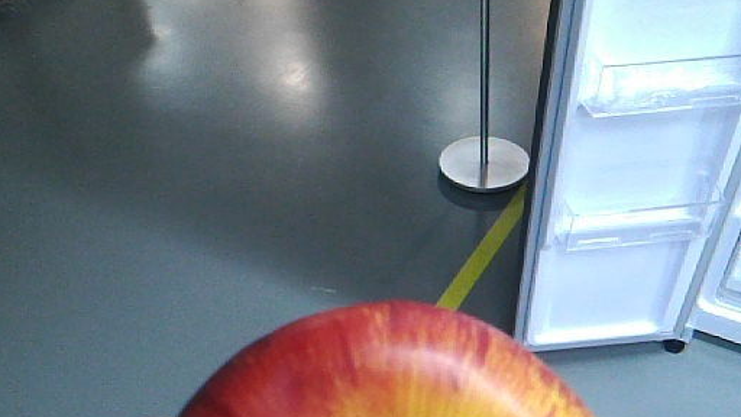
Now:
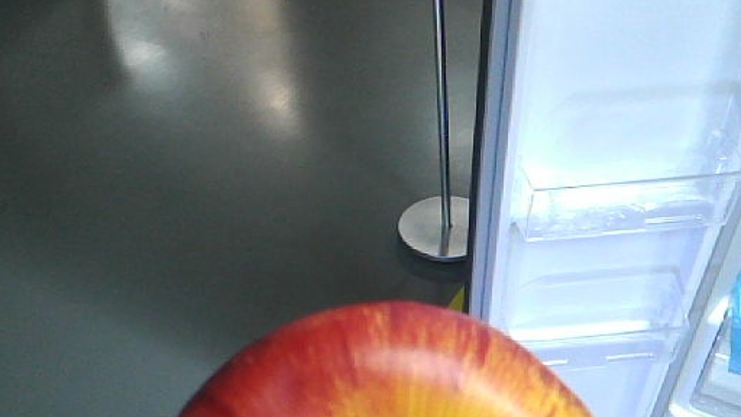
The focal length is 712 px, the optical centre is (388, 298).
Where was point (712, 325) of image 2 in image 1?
[738, 218]
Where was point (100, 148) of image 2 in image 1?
[152, 99]
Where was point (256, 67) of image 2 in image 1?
[291, 28]
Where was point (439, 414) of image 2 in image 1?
moved
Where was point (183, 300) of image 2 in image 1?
[245, 227]
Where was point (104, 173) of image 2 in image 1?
[159, 121]
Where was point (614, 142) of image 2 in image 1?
[667, 31]
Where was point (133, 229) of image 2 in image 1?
[192, 168]
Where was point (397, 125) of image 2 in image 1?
[429, 77]
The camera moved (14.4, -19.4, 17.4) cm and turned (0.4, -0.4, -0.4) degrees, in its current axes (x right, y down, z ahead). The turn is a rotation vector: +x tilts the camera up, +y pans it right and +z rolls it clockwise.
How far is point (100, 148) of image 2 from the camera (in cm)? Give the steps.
Same point in image 1: (152, 99)
Lens distortion: small
Without the rotation = (152, 99) rotated by (-0.4, 0.4, 0.4) degrees = (159, 103)
Parallax in x = 159 - 100 = 59 px
Pixels from centre = 159 - 388 = -229 px
Depth = (focal length * move right - pixels from centre * move ahead) / parallax = (712 * 14.4 - (-229) * 17.4) / 59 = (10252.8 - (-3984.6)) / 59 = 14237.4 / 59 = 241.3 cm
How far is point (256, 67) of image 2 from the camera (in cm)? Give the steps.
Same point in image 1: (291, 28)
Lens distortion: small
Without the rotation = (291, 28) rotated by (-0.4, 0.4, 0.4) degrees = (298, 33)
Parallax in x = 298 - 256 = 42 px
Pixels from centre = 298 - 388 = -90 px
Depth = (focal length * move right - pixels from centre * move ahead) / parallax = (712 * 14.4 - (-90) * 17.4) / 42 = (10252.8 - (-1566)) / 42 = 11818.8 / 42 = 281.4 cm
